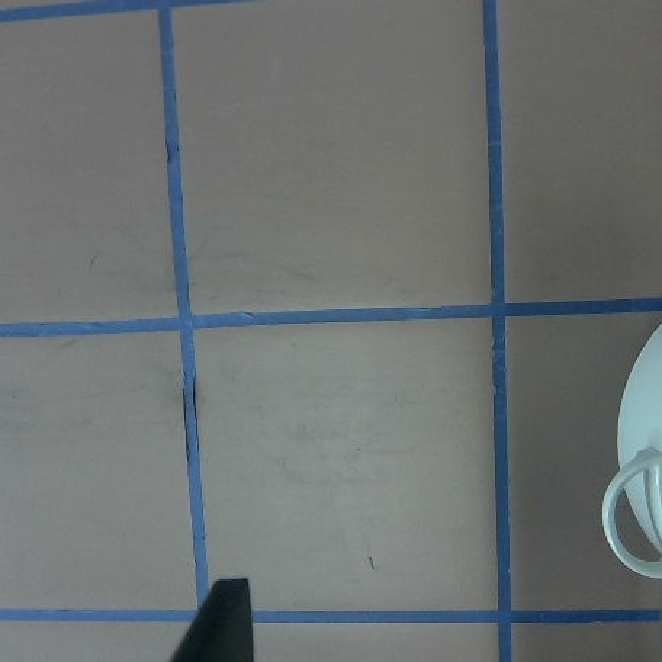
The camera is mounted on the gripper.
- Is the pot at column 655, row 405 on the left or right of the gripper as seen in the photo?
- right
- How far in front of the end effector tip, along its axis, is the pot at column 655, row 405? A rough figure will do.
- 0.24 metres
